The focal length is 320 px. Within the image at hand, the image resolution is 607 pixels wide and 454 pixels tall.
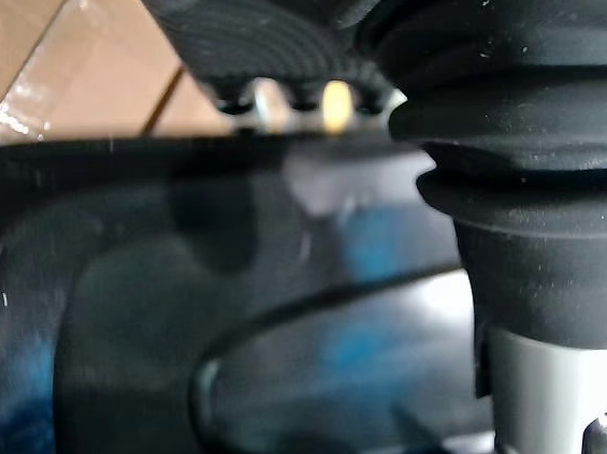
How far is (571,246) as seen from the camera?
55 mm

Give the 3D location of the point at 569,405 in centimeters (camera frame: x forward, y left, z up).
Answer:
(6.5, -5.9, -3.9)

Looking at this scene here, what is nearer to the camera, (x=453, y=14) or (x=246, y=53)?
(x=453, y=14)

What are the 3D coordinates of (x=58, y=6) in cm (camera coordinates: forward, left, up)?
(20.5, 14.4, 12.9)

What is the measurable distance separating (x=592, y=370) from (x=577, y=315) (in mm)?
15

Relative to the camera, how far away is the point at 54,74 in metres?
0.217

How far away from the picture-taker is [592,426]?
67 mm

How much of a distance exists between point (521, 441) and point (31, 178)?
171mm

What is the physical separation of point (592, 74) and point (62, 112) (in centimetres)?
27.6

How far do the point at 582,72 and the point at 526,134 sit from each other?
1.2 centimetres

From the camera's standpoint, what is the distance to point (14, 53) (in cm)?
19.6

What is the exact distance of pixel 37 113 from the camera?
0.216 metres

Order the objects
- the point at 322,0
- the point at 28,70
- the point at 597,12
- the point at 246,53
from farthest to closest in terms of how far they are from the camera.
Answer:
the point at 28,70 → the point at 246,53 → the point at 322,0 → the point at 597,12

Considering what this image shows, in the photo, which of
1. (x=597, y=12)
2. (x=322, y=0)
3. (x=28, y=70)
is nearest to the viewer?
(x=597, y=12)

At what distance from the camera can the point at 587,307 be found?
0.181 feet

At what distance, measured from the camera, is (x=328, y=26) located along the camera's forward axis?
0.077 metres

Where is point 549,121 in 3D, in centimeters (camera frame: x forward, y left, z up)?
(5.0, -3.9, 1.7)

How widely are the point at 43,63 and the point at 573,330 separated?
0.284 metres

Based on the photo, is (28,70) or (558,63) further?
(28,70)

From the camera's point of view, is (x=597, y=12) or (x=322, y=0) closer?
(x=597, y=12)

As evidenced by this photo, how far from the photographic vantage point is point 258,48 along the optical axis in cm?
9.0

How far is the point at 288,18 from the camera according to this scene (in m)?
0.078
